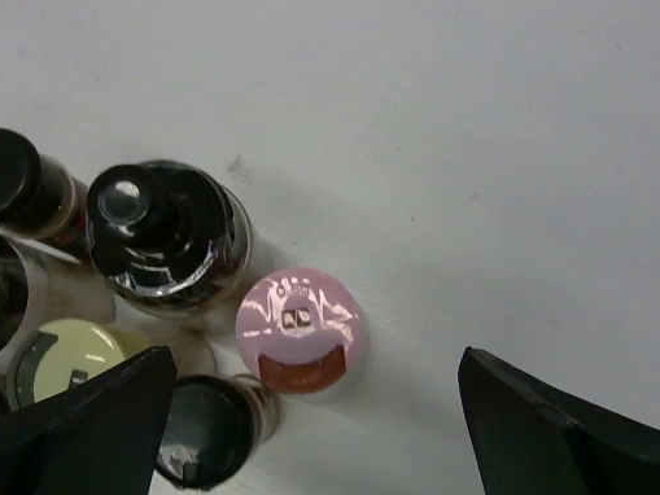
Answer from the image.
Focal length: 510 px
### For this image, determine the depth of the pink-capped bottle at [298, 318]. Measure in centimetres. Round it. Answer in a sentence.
It's roughly 19 centimeters from the lens.

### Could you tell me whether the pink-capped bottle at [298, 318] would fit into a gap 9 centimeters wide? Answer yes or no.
yes

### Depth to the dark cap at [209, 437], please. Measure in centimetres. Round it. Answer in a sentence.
I'd say 18 centimeters.

